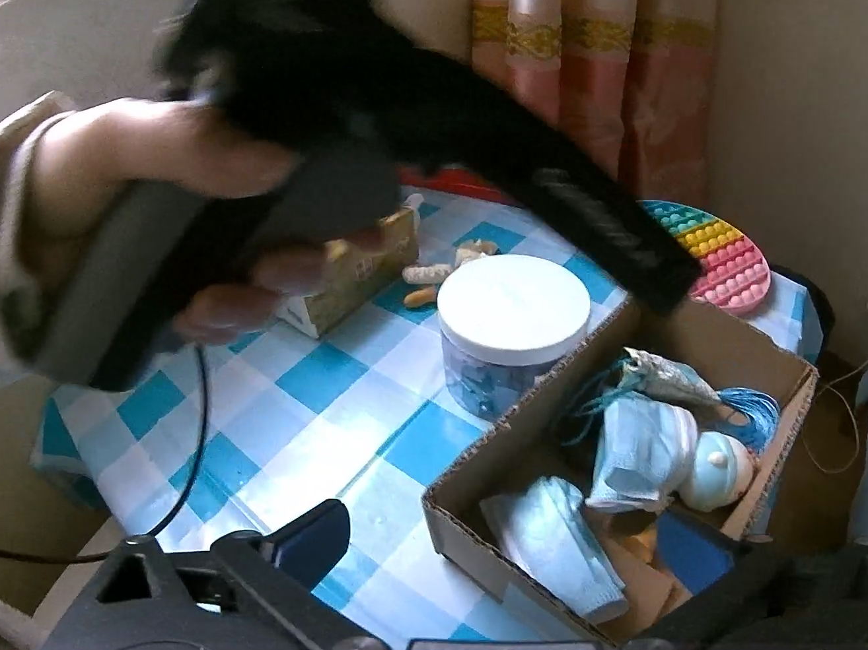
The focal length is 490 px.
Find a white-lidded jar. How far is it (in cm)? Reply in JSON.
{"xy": [511, 301], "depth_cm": 29.9}
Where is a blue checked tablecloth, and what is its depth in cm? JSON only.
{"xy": [323, 377], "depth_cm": 34.3}
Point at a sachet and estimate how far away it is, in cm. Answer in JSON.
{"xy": [664, 381], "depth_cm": 29.4}
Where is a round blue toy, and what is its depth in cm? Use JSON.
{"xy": [717, 470], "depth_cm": 25.0}
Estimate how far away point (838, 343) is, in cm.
105.6
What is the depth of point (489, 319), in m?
0.29
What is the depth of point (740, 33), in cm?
73.0
